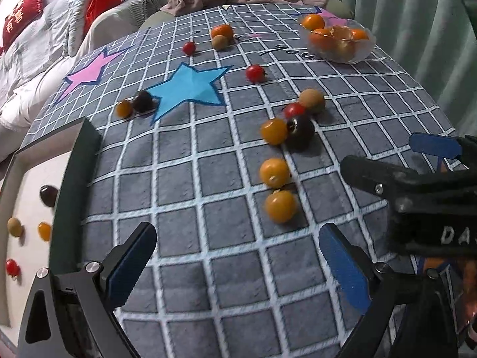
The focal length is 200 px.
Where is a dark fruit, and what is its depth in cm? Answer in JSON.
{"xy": [300, 127], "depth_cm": 16.1}
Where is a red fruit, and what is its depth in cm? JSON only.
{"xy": [256, 72], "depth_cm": 22.1}
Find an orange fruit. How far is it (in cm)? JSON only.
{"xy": [313, 22], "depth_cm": 24.0}
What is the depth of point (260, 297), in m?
0.11
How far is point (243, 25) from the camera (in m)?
0.35
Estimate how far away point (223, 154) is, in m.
0.18
